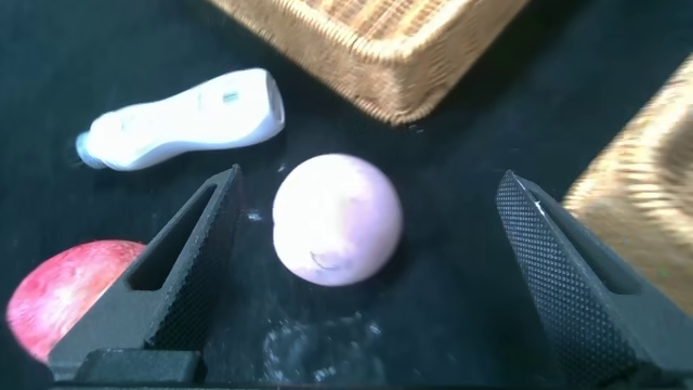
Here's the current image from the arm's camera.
the depth at pixel <427, 304>?
18.8 cm
the depth at the bun at <337, 220>?
15.6 cm
the depth at pixel <534, 95>?
21.0 cm
the depth at pixel <224, 251>?
10.6 cm
the depth at pixel <684, 265>?
12.8 cm
the depth at pixel <198, 83>?
27.0 cm
